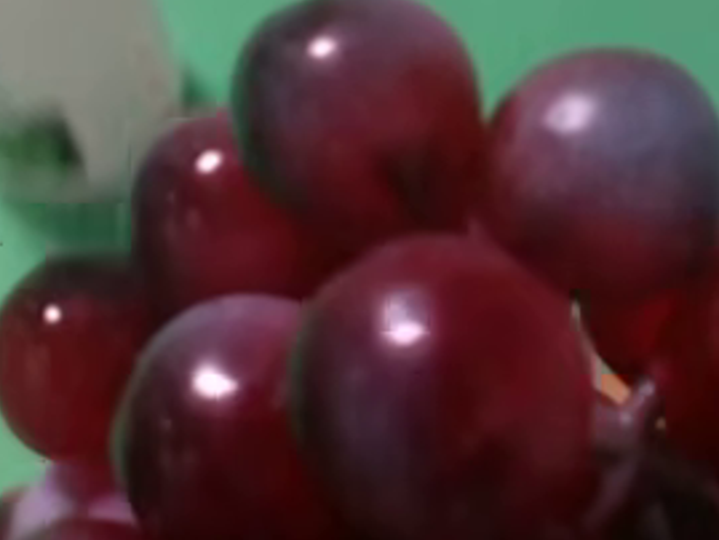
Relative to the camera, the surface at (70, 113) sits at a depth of 39.2 centimeters.
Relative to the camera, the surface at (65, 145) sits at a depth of 40.3 centimeters.
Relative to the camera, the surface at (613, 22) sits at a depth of 43.8 centimeters.
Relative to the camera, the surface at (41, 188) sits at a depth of 42.1 centimeters.
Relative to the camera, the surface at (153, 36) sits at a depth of 40.1 centimeters.
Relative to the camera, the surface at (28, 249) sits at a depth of 41.9 centimeters.
